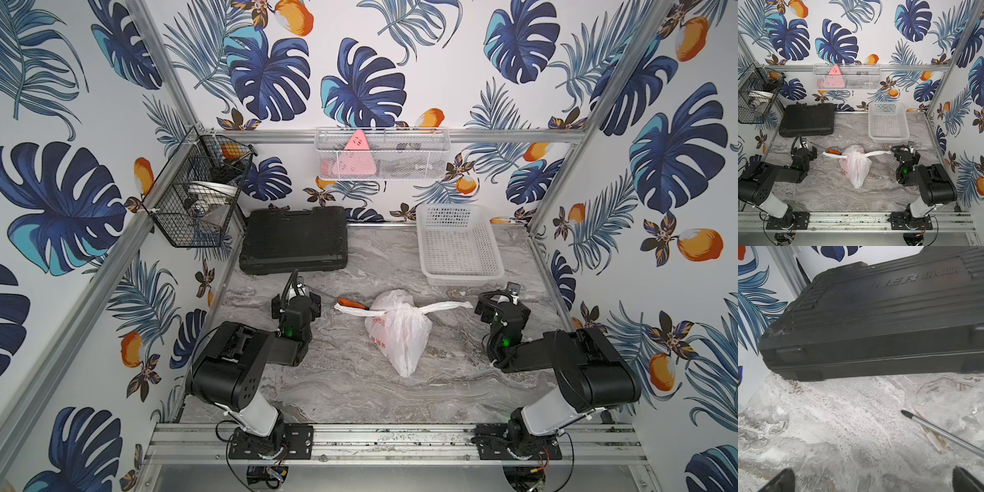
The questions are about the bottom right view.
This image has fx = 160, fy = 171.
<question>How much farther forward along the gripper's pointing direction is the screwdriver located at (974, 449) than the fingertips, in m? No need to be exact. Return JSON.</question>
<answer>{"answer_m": 0.05}</answer>
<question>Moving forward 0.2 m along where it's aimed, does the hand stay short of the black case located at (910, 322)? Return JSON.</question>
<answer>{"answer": false}</answer>
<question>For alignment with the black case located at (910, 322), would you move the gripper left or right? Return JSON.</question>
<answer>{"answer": "right"}</answer>
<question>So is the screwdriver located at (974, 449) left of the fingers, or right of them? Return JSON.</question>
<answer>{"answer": "right"}</answer>
